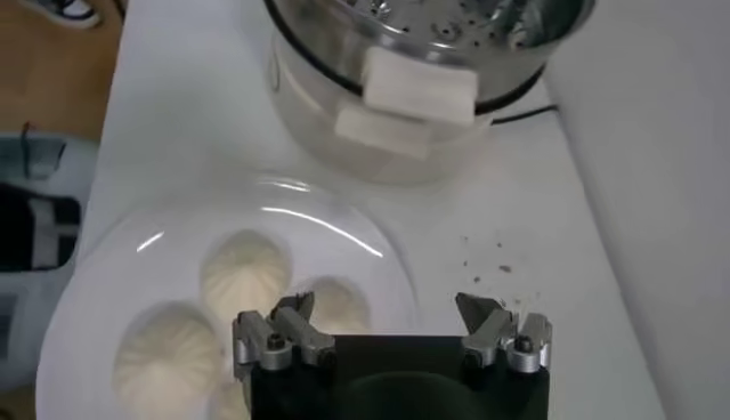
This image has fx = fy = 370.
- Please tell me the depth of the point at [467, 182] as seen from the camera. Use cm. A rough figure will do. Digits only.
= 47
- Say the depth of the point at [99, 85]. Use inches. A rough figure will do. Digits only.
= 51
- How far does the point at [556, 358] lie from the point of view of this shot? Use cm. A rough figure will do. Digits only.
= 40
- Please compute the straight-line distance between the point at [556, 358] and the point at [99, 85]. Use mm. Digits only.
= 1563
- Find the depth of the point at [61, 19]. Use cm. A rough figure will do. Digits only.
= 130
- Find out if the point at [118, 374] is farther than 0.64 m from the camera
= nope
